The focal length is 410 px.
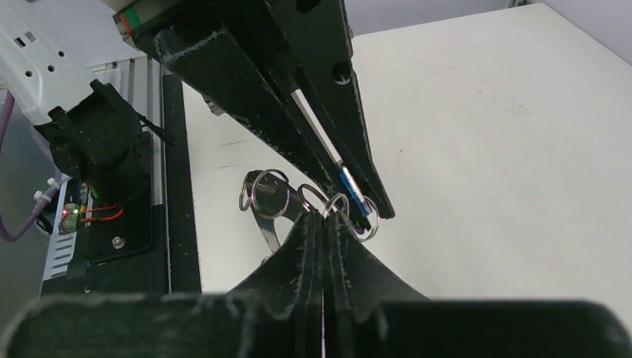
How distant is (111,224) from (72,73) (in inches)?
6.83

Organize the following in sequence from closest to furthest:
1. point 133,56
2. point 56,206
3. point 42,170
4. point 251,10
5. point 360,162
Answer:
1. point 251,10
2. point 360,162
3. point 56,206
4. point 42,170
5. point 133,56

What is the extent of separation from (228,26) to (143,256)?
39.5 centimetres

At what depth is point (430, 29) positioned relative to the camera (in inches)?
28.85

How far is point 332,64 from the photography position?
142mm

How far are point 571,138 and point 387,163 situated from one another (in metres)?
0.25

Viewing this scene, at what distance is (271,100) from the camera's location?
14.5 centimetres

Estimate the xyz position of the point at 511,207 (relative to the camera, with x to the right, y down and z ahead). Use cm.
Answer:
(22.8, 3.3, 47.2)

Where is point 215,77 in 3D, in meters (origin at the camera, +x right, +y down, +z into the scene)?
(-0.032, -0.032, 0.129)

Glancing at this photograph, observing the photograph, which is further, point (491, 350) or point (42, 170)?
point (42, 170)

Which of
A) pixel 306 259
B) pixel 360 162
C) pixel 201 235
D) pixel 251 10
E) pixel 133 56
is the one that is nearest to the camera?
pixel 306 259

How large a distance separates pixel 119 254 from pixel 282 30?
1.342ft

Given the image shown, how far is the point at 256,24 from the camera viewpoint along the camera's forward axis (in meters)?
0.13

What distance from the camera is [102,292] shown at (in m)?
0.43

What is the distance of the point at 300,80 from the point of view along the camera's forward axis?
14.7 centimetres

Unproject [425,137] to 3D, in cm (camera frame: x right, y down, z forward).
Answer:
(15.0, -5.7, 55.6)

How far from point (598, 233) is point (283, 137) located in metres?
0.44

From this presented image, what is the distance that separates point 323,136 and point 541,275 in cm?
35.7

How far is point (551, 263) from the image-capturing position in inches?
16.65

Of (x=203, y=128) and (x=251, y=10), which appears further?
(x=203, y=128)

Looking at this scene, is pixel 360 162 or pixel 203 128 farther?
pixel 203 128

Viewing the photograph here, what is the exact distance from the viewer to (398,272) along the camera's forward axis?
42.9 cm

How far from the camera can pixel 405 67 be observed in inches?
26.08
